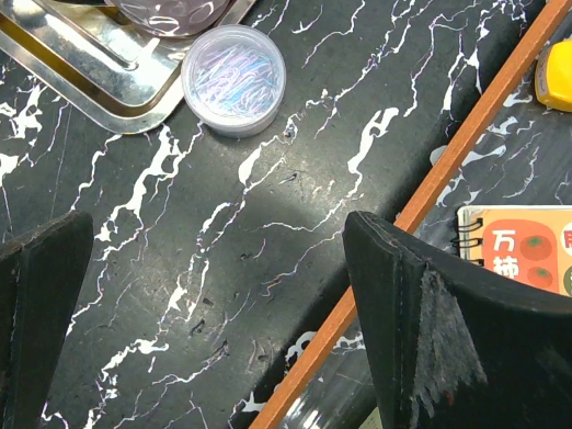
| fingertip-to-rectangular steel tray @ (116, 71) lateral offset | 7.6 centimetres to the left |
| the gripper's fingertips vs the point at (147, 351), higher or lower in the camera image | higher |
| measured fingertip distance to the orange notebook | 21.7 centimetres |
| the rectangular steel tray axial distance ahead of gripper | 16.4 centimetres |
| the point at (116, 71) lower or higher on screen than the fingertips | higher |
